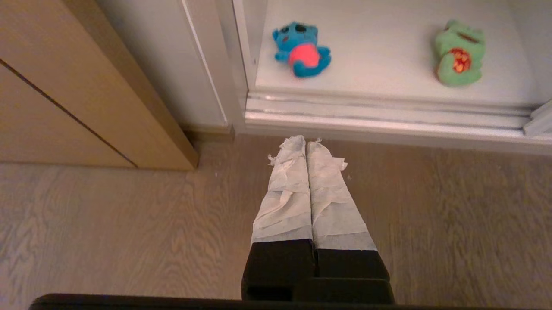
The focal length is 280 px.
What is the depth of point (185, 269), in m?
0.64
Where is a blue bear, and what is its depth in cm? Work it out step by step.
Location: (307, 57)
Edge pixels: (286, 26), (315, 75)
Size in the image = sqrt((315 - 286)^2 + (75 - 26)^2) = 57 px
Real size ≈ 15.0 cm
Depth = focal length * real size / size in the image = 280 * 15.0 / 57 = 73.7 cm
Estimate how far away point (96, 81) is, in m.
0.40
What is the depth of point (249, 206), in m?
0.69
